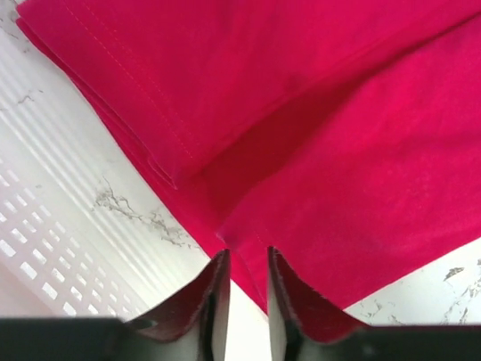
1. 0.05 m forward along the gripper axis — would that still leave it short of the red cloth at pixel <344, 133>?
Yes.
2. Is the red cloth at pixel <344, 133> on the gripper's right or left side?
Right.
